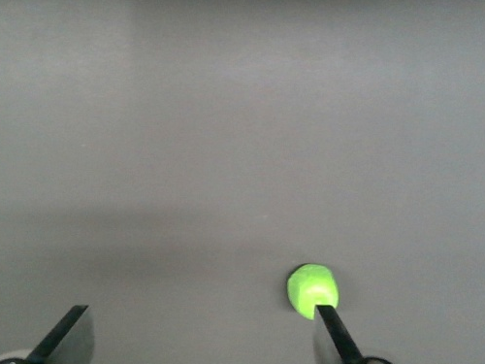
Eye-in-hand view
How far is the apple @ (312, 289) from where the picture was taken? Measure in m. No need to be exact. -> 0.53 m
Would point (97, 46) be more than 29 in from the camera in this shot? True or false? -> False
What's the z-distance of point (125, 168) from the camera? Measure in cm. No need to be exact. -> 55 cm
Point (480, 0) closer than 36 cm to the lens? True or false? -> False
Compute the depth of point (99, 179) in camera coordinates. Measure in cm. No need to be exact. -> 55 cm
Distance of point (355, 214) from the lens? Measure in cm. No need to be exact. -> 58 cm
